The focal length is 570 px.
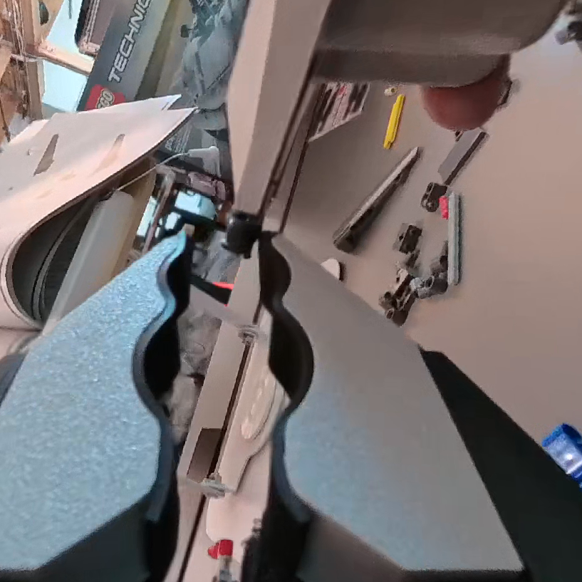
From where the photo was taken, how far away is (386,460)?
3.04 inches

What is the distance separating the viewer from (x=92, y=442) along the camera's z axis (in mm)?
75

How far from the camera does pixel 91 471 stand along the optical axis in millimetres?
71

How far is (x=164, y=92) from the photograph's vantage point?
2.241 ft

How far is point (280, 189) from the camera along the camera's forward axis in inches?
28.65

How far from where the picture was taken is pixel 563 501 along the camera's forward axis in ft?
0.244

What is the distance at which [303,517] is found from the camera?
6.9 centimetres

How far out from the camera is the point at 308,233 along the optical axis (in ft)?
1.760

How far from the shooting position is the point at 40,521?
64mm
